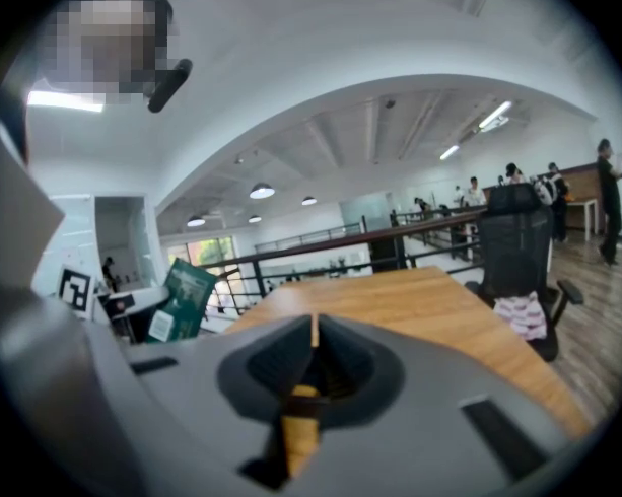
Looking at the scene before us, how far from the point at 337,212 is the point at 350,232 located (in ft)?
3.451

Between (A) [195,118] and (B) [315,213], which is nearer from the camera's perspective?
(A) [195,118]

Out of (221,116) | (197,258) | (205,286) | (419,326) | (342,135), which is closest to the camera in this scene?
(205,286)

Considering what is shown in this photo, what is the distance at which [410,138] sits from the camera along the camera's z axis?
3556 mm

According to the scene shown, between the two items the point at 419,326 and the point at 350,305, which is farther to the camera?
the point at 350,305

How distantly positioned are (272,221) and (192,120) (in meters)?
5.892

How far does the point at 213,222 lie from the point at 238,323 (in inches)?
241.92

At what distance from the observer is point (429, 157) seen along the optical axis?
15.222ft

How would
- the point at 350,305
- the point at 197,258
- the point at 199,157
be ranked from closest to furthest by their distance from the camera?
the point at 350,305, the point at 199,157, the point at 197,258

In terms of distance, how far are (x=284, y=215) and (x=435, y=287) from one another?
7.023 metres

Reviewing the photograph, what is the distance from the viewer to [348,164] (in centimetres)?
572.9

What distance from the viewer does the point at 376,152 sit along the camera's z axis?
15.577 ft

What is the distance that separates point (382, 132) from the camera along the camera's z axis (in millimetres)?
3497

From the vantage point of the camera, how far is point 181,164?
156.5cm

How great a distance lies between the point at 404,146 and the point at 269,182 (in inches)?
206.18

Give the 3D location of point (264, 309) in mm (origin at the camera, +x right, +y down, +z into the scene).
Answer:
(-234, 309, 727)

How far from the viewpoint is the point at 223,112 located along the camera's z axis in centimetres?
121.4

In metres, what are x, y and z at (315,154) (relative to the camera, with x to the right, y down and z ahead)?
(0.123, -3.112, 4.547)

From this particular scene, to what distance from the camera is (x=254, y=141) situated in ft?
4.235

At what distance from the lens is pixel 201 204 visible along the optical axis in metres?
4.988

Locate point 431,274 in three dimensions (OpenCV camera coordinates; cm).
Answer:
(60.4, 13.7, 64.2)

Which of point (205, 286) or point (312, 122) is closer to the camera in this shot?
point (205, 286)

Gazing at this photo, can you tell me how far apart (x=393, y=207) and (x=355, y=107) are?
4386mm
